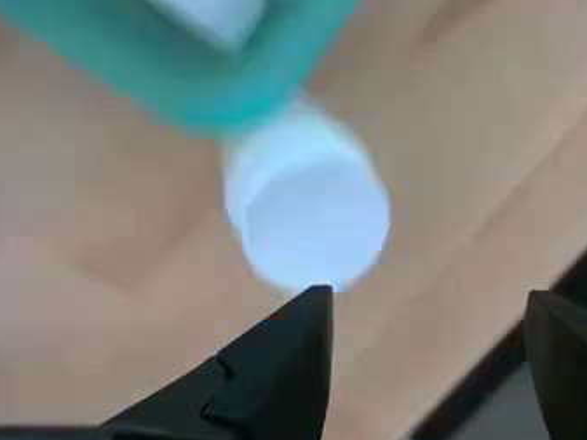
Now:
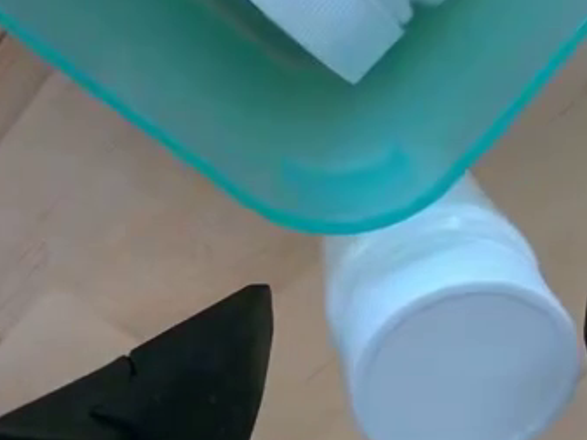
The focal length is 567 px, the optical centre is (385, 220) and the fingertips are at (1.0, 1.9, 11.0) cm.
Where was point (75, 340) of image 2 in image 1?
[33, 280]
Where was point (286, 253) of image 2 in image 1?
[199, 187]
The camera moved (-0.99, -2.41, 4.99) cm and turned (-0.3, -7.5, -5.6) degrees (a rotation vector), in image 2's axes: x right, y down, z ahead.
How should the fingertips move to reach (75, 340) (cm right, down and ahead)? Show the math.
In image 1: (33, 280)
Lens distortion: small
Corrected for the turn = (33, 280) rotated by (0.3, 7.5, 5.6) degrees = (125, 244)
Shift in y = 244 - 340 = -96 px
Pixels from centre = 244 - 220 = 24 px
Depth = (focal length * move down - pixels from centre * move ahead) / shift = (567 * (-2.41) - 24 * 4.99) / (-96) = (-1366.47 - 119.76) / (-96) = -1486.23 / (-96) = 15.5 cm
Right of the camera = (x - centre x) * depth / focal length = (75 - 385) * 15.5 / 567 = -8.5 cm
Down from the camera = (y - centre y) * depth / focal length = (340 - 220) * 15.5 / 567 = 3.3 cm
From the fingertips = (right, down, depth) - fingertips = (-8.5, 3.3, 15.5) - (1.0, 1.9, 11.0) = (-9.5, 1.4, 4.5) cm
If I closed now, would that point be between the fingertips? no
